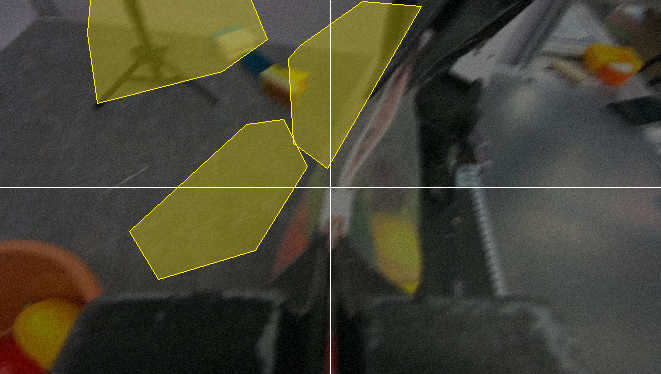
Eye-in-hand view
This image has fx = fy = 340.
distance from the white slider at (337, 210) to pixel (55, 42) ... 771 millimeters
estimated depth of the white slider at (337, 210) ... 133 millimeters
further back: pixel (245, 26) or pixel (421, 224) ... pixel (245, 26)
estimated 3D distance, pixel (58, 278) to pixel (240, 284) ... 180 millimeters
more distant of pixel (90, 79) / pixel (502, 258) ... pixel (90, 79)
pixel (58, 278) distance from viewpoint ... 265 millimeters
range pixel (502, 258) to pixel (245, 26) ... 651 millimeters
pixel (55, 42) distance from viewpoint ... 624 millimeters
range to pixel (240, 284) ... 404 millimeters
